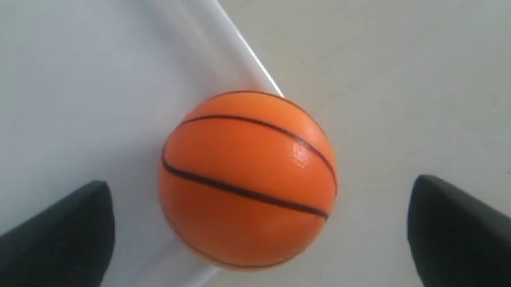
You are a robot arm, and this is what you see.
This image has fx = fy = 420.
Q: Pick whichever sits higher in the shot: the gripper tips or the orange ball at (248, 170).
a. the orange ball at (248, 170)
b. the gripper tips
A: a. the orange ball at (248, 170)
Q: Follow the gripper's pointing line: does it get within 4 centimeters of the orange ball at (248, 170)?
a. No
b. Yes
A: b. Yes
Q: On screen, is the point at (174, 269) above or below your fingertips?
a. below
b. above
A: a. below
